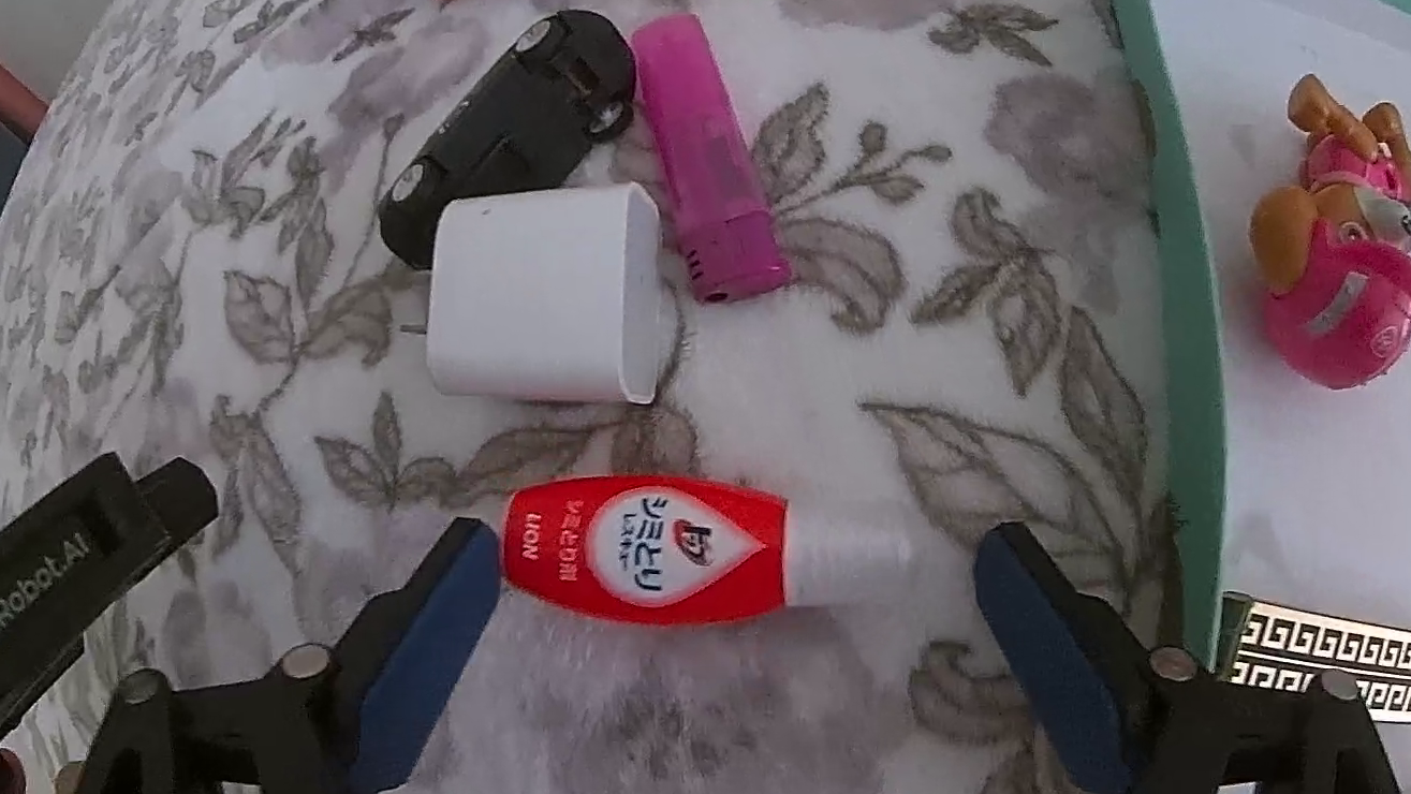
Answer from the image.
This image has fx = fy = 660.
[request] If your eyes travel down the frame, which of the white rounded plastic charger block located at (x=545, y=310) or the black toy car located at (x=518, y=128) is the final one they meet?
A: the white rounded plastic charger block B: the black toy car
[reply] A
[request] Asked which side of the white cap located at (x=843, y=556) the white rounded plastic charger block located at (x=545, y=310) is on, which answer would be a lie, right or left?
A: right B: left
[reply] A
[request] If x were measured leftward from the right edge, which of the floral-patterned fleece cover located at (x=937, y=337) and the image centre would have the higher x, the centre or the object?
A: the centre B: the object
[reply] A
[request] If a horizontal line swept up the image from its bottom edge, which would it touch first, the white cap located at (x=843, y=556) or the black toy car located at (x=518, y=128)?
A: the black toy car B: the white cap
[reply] B
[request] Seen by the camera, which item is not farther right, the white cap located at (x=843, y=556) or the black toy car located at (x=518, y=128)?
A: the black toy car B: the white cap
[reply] A
